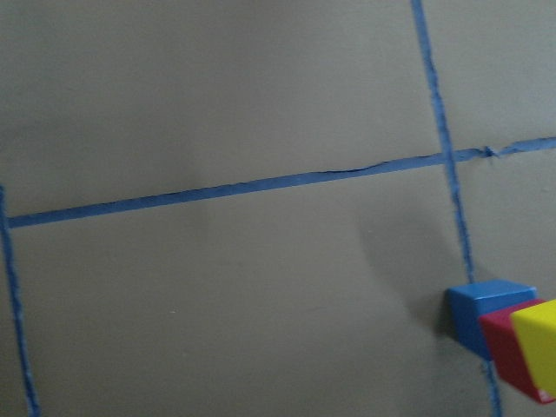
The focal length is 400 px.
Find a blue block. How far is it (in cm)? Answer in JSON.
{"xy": [472, 300], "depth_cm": 31.2}
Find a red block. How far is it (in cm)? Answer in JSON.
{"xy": [499, 332], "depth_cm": 27.9}
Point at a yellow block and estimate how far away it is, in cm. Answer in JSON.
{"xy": [533, 321], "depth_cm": 24.2}
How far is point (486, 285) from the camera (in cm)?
34.2
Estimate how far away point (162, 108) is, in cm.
36.1
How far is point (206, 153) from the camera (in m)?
0.360
